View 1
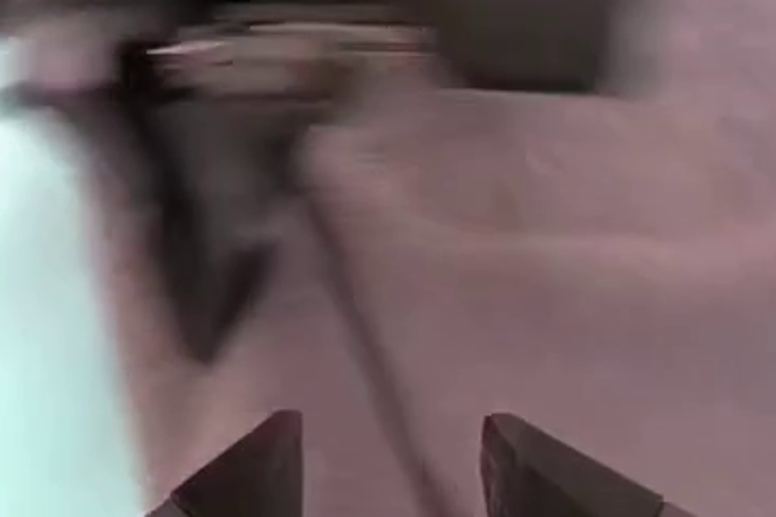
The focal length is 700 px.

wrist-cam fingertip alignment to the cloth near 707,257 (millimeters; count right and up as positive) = (+103, +2)
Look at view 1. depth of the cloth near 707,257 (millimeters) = 204
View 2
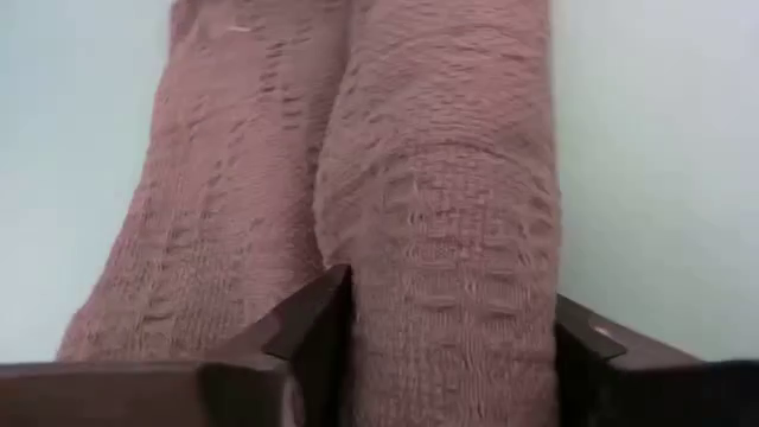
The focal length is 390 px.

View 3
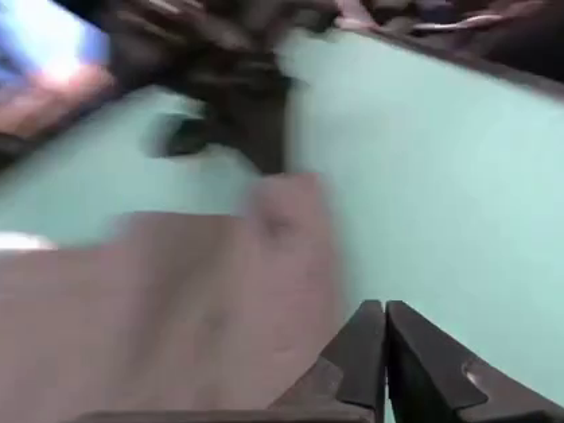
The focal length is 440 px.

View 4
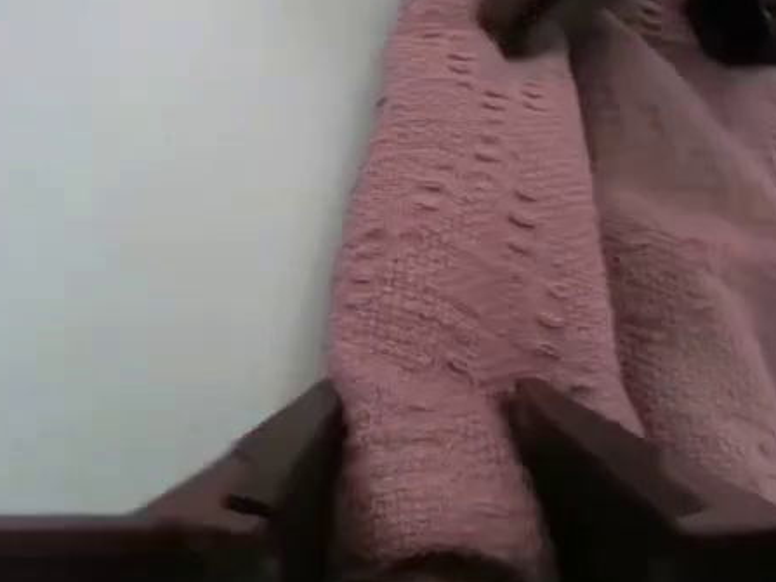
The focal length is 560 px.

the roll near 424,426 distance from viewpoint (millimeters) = 92
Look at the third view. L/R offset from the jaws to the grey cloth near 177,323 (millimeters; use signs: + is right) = -113
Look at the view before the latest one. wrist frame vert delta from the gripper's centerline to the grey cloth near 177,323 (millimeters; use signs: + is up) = -83
